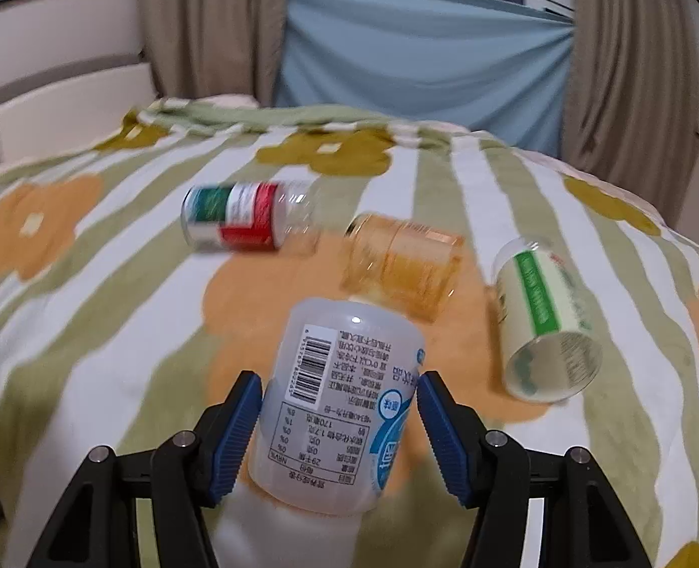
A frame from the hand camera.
Query: The white cup near (337, 408) and the red-and-green cup near (246, 215): which of them is farther from the lens?
Result: the red-and-green cup
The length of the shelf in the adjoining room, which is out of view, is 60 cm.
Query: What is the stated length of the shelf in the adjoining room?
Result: 60 cm
Query: Give me the range from the camera to the amber cup near (401, 262). Use inches.
Result: roughly 7.9 inches
Query: Which object lies further away from the lens, the flowered blanket near (101, 317) or the green-striped cup near (545, 317)?
Result: the flowered blanket
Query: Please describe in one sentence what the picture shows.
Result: The picture shows the two fingers of a gripper on either side of a white labelled container, with three other containers lying behind it on a striped, flowered fabric and curtains in the background.
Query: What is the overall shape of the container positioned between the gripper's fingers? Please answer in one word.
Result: Cylindrical
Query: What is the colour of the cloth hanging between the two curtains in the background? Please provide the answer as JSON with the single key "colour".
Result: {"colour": "blue"}
